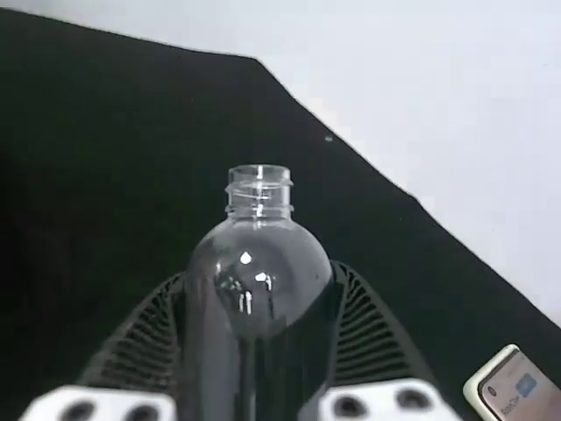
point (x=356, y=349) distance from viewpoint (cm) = 9.1
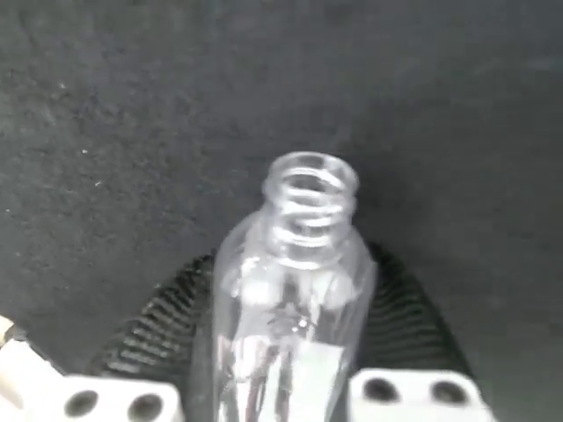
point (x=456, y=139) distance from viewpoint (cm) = 11.8
